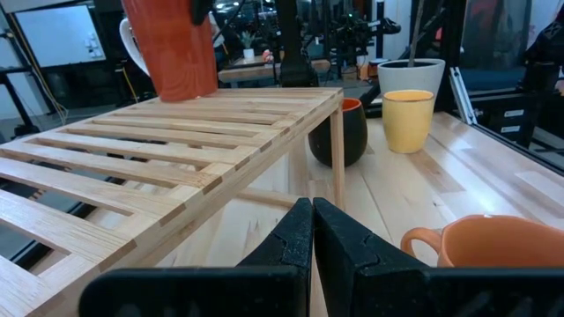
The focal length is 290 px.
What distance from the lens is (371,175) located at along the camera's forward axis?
48.4 cm

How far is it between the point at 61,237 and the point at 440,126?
2.370 feet

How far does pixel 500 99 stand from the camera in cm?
72.9

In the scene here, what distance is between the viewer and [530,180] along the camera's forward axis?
41.9 centimetres

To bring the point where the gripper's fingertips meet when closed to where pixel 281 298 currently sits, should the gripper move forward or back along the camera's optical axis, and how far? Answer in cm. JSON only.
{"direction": "back", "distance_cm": 7.4}

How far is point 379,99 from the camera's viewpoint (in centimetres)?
76.7

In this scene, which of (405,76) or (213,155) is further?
(405,76)

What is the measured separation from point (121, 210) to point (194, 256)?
0.808 ft

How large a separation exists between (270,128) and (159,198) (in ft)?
0.340

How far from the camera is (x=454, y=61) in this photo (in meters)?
0.685

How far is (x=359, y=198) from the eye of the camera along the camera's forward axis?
42.5 cm

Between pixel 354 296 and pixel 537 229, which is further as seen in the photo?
pixel 537 229

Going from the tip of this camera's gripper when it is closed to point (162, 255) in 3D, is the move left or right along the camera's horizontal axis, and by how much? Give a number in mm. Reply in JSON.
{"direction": "left", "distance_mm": 60}

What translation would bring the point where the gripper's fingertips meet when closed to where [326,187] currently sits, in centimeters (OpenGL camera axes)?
(5.9, -2.4, -35.9)

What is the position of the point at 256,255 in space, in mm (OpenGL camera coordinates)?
(-6, -21, -63)

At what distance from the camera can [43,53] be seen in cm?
433.3

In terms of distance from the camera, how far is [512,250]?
0.685 ft

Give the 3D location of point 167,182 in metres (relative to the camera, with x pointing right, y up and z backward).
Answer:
(-0.059, -0.011, -0.144)

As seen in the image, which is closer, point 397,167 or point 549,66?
point 397,167

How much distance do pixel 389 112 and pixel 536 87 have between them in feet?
1.718

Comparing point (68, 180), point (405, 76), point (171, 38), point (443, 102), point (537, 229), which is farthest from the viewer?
point (443, 102)

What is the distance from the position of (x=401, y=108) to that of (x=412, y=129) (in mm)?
47

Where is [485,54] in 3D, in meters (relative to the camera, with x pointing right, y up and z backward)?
(2.041, 1.085, -2.871)

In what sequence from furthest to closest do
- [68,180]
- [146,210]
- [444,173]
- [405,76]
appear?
[405,76] > [444,173] > [68,180] > [146,210]

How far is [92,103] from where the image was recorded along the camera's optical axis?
4443 mm

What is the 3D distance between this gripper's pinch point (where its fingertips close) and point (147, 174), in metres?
0.095

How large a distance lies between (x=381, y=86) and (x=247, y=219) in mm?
439
